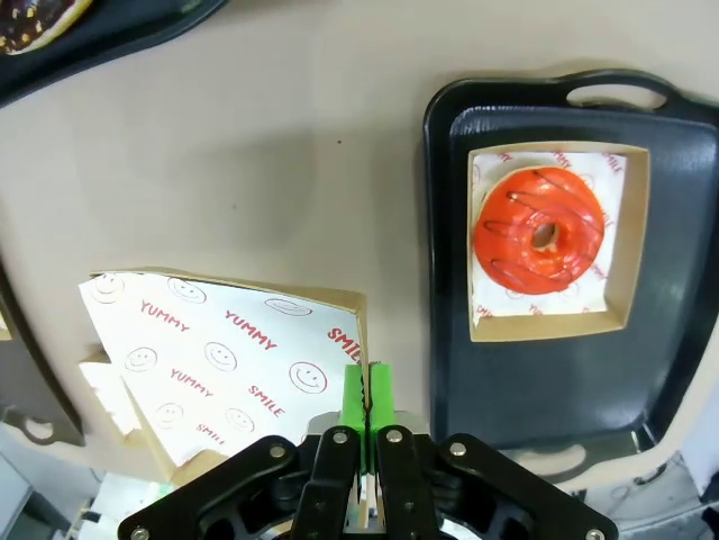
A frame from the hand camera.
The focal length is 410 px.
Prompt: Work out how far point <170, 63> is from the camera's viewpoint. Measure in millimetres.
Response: About 253 millimetres from the camera.

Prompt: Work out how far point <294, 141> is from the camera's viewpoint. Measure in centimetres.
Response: I'd say 27.9 centimetres.

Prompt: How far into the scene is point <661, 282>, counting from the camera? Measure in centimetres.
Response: Looks like 29.8 centimetres.

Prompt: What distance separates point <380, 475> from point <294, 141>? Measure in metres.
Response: It comes to 0.243 metres.

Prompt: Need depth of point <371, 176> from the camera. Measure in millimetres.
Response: The depth is 287 millimetres.

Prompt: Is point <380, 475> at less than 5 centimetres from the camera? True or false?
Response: false

